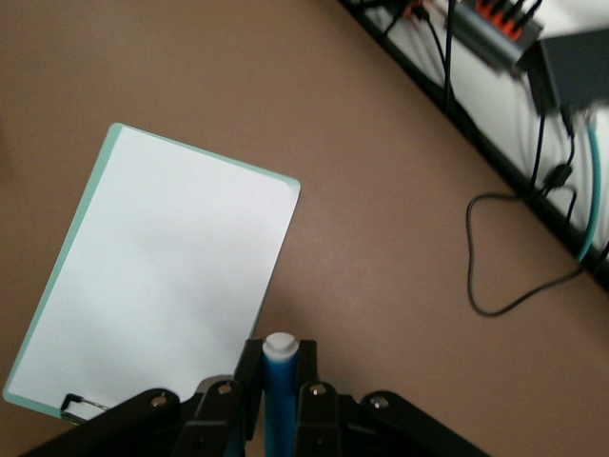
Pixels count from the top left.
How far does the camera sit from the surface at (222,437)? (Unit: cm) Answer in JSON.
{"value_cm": 8.9}
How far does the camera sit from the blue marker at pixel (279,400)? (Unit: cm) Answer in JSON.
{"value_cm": 14.6}
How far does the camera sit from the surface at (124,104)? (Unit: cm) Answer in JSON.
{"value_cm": 40.7}
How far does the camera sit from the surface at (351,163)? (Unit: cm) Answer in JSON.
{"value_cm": 40.4}
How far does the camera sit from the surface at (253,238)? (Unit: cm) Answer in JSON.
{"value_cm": 39.3}
